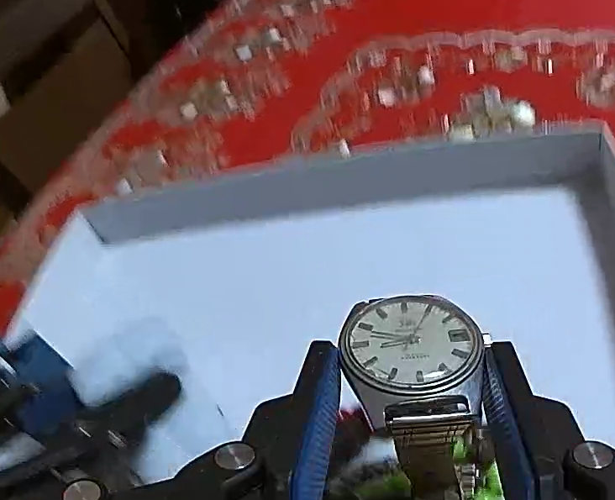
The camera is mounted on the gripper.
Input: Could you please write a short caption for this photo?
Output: A gripper holds a silver analog wristwatch over a white tray on a red patterned cloth.
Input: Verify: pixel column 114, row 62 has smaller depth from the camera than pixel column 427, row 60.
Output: No
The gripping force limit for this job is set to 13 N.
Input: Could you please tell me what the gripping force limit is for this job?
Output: It is 13 N.
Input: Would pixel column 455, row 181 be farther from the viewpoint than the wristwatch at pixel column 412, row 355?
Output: Yes
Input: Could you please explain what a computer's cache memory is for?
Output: Cache memory keeps frequently used data close to the processor so that it can be accessed more quickly.
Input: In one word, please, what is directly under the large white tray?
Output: Tablecloth
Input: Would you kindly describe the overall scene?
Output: A gripper with black and blue fingers holds a metal wristwatch in front of a white, shallow-sided tray. The tray rests on a red cloth with a pale, shiny pattern, and a blurry dark mechanical shape appears at the lower left. Some bright green and red items are partly visible beneath the watch.
